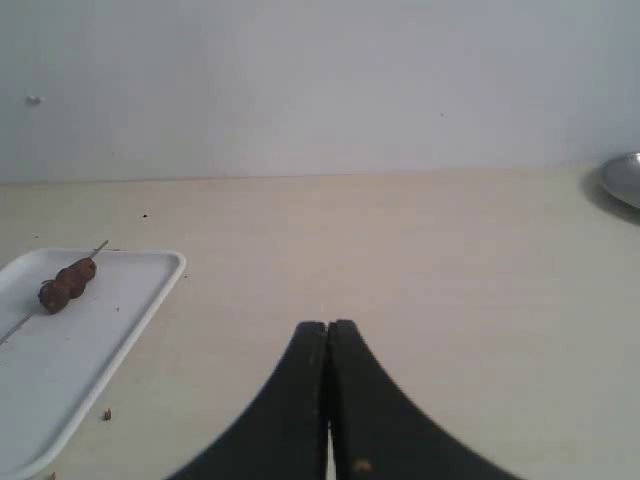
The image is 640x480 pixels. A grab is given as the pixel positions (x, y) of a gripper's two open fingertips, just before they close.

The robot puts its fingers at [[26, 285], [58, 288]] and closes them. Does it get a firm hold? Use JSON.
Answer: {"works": false, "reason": "misses"}

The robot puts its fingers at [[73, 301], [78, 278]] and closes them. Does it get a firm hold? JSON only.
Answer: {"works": false, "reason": "too_narrow"}

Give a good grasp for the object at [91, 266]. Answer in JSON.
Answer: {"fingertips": [[33, 299], [92, 302]]}

